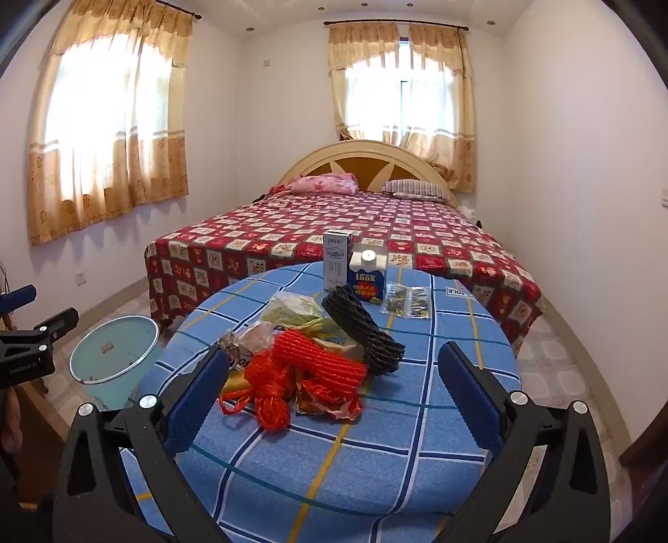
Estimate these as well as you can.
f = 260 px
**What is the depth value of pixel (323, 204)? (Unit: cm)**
176.3 centimeters from the camera.

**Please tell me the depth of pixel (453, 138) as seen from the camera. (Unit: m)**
That's 2.170 meters.

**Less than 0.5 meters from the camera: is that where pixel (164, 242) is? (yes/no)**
No

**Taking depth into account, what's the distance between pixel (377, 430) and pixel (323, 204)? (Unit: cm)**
The distance is about 165.9 centimeters.

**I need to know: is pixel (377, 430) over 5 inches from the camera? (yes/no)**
Yes

